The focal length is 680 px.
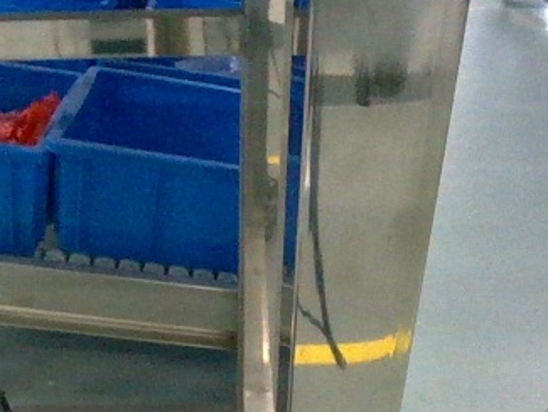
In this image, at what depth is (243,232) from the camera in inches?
30.50

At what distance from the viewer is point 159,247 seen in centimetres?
95.2

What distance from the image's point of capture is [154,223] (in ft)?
3.058

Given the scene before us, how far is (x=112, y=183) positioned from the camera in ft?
2.929

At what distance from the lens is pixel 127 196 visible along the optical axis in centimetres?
90.6

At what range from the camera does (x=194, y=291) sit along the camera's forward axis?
35.93 inches

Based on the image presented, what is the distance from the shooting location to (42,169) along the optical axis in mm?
883

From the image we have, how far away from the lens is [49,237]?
0.949m

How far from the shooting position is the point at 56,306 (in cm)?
91.0
